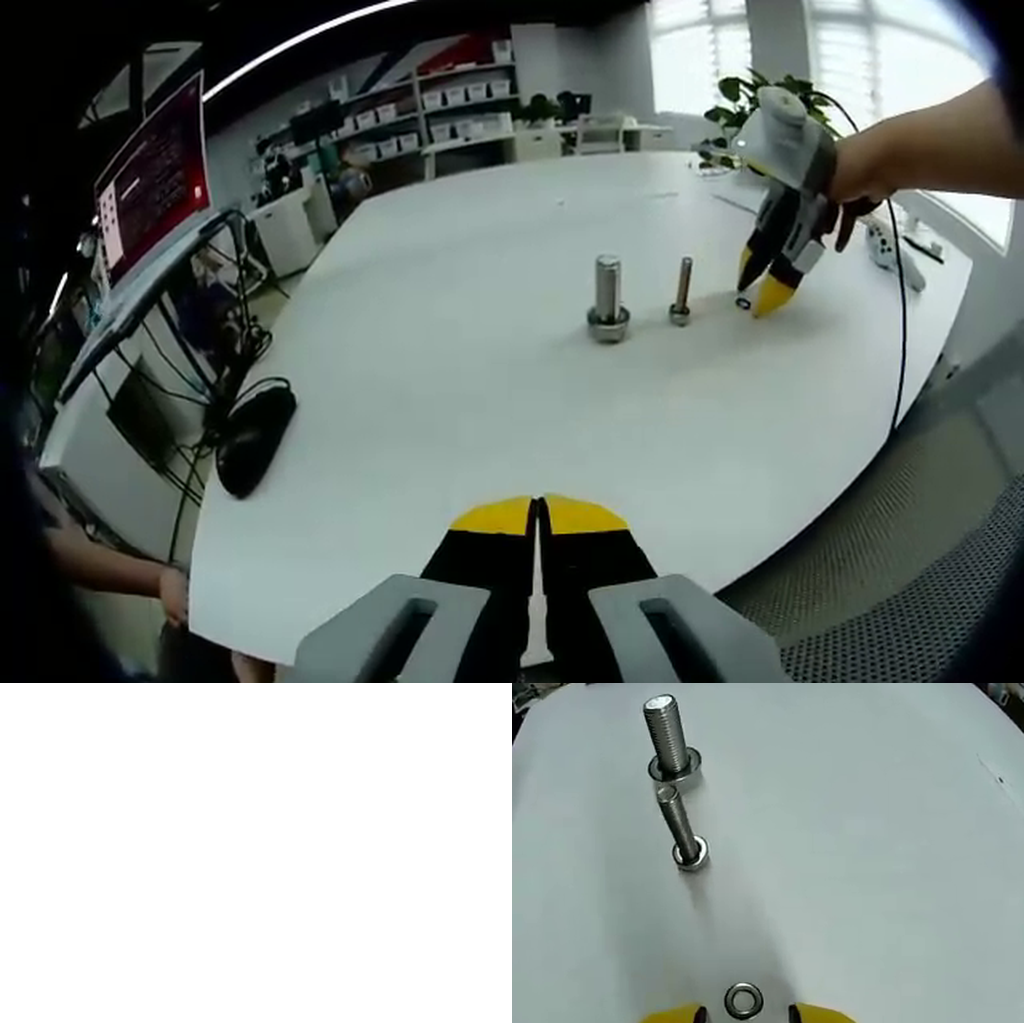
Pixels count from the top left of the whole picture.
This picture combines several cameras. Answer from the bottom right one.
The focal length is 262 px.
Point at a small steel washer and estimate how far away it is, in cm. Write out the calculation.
Location: (743, 1001)
Endpoints: (724, 1001), (763, 1001)
Size in pixels = 763 - 724 = 39 px
Actual size ~ 1.9 cm
Distance from the camera = focal length * actual size / size in pixels = 262 * 1.9 / 39 = 12.8 cm
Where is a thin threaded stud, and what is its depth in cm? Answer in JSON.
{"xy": [680, 825], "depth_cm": 10.6}
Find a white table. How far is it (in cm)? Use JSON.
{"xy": [883, 844], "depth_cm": 14.4}
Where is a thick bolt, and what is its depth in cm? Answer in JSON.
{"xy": [667, 738], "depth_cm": 12.6}
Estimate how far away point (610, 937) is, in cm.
13.1
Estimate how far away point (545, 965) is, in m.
0.126
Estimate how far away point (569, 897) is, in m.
0.141
